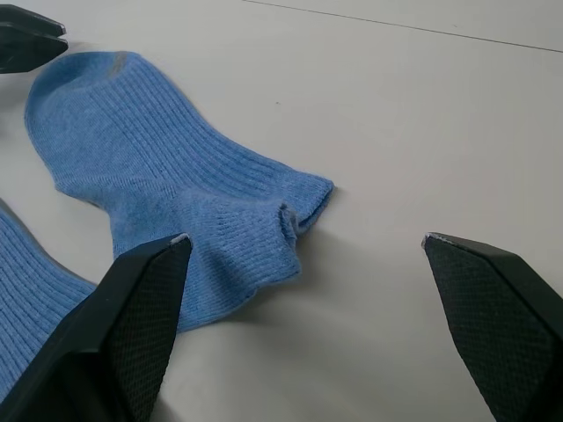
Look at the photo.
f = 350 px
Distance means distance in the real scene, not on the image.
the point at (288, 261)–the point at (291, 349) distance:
33 millimetres
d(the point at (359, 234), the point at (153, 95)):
133 millimetres
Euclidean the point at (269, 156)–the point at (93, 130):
98 millimetres
